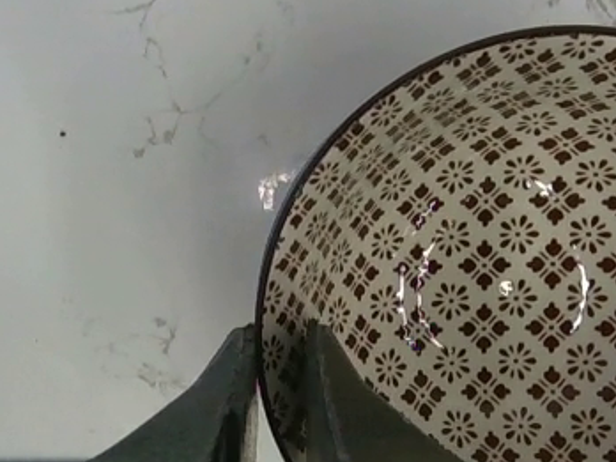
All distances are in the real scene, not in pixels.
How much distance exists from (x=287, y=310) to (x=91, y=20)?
11.5cm

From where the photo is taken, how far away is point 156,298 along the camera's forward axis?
210 millimetres

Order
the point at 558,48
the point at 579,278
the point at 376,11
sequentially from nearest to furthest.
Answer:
the point at 558,48, the point at 579,278, the point at 376,11

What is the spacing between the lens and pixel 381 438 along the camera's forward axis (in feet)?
0.280

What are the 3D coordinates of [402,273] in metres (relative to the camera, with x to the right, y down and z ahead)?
(0.024, 0.011, 0.181)

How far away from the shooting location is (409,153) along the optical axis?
15.7 centimetres

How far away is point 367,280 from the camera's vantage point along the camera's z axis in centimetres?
17.7

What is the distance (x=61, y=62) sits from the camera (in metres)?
0.203

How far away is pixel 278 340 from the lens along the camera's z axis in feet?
0.454

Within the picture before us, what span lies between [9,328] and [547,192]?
16.3 centimetres

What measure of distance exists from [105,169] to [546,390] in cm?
13.8

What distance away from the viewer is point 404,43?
19.9 centimetres

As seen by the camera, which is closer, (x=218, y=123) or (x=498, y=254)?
(x=498, y=254)

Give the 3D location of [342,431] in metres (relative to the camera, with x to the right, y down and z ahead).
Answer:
(0.004, 0.025, 0.087)

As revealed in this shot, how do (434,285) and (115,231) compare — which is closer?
(434,285)

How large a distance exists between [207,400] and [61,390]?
0.135 meters

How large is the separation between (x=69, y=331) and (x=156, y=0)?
103mm

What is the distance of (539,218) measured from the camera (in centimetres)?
17.5

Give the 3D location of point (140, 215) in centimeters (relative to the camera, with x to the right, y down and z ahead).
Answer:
(-5.0, -0.5, 20.8)

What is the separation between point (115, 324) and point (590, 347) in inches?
5.32

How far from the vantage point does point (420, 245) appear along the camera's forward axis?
0.180 m

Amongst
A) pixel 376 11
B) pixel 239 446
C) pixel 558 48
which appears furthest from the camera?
pixel 376 11
